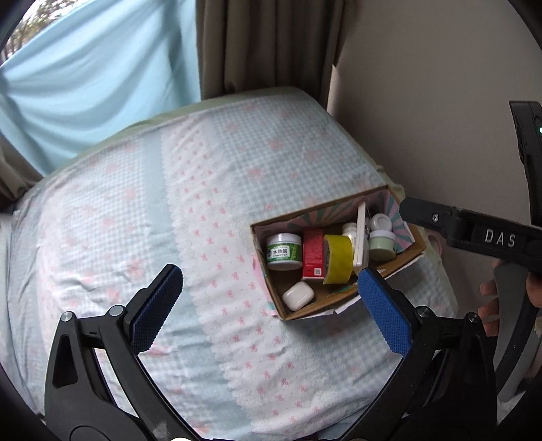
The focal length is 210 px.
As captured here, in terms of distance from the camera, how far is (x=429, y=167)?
1.753ft

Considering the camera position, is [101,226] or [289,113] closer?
[101,226]

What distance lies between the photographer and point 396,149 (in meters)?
0.653

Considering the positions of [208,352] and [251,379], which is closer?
[251,379]

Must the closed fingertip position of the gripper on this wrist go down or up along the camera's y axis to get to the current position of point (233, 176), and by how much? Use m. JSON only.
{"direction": "up", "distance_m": 0.116}

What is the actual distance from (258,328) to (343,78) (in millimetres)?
945

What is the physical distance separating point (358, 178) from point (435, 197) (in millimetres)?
322

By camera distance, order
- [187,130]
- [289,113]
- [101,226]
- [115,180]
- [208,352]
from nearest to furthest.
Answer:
[208,352]
[101,226]
[115,180]
[187,130]
[289,113]

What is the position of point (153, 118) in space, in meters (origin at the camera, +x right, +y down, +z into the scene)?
(-0.450, -0.338, 0.650)

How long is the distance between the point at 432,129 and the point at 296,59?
0.622 meters

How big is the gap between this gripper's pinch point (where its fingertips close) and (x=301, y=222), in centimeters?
27.7

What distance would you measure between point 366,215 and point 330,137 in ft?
1.063

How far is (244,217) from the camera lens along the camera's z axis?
0.471 m

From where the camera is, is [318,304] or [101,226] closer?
[318,304]

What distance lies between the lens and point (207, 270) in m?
0.410

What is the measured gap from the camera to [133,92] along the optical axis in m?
0.694

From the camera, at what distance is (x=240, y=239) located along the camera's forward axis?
0.446 meters

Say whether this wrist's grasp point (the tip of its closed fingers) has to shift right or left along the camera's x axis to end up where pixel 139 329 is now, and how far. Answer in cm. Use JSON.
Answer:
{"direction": "left", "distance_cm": 5.5}

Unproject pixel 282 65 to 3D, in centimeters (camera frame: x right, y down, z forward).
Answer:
(4.6, -61.3, 74.9)

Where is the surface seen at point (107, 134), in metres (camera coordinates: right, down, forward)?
(-0.833, -0.371, 0.769)

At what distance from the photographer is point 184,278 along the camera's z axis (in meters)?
0.396

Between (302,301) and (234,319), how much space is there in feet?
0.450

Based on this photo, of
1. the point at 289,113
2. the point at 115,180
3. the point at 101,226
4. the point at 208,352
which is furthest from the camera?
the point at 289,113

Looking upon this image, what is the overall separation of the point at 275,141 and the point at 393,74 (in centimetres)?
48.9

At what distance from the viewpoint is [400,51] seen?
1.419 ft

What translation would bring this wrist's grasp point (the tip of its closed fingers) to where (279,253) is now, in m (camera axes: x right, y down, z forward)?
(0.014, 0.046, 0.232)

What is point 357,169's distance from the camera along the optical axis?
55.0 centimetres
